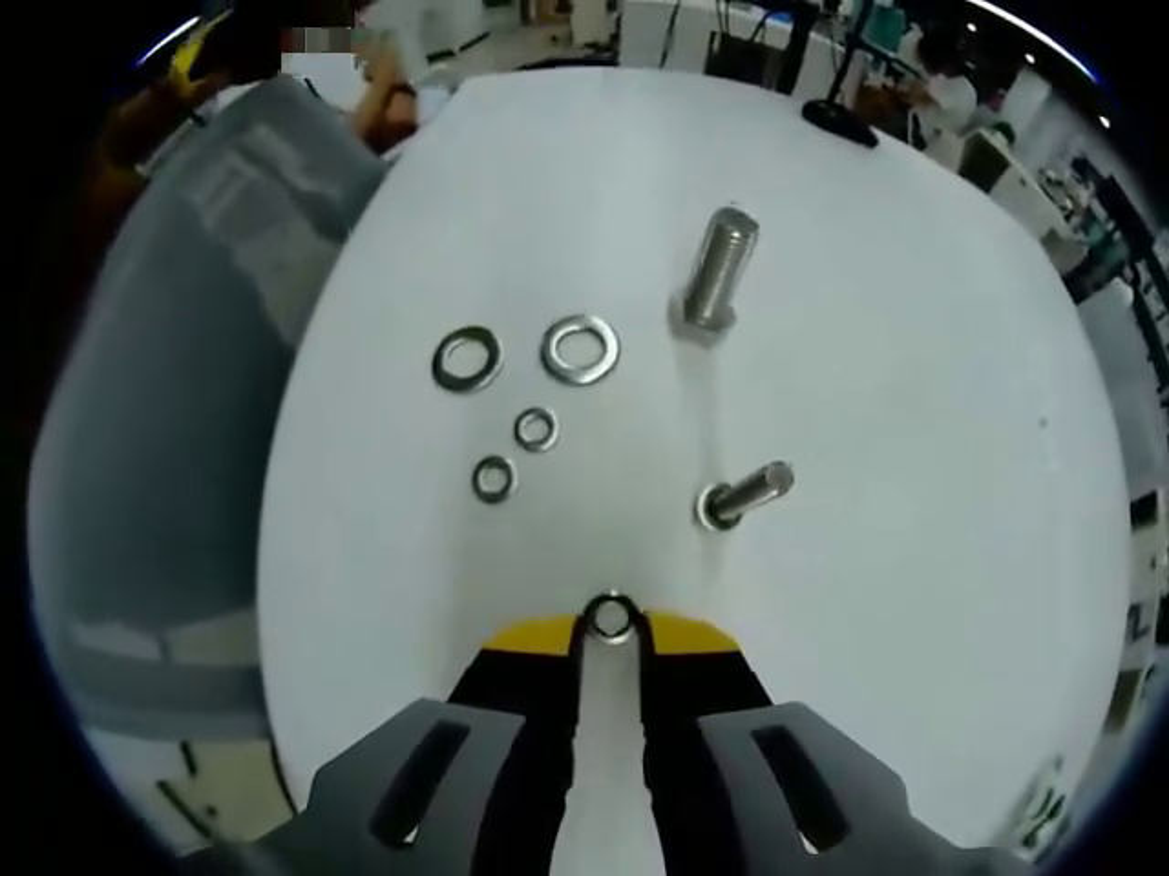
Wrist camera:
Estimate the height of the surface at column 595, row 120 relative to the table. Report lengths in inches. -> 0 inches.
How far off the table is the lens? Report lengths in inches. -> 6 inches.
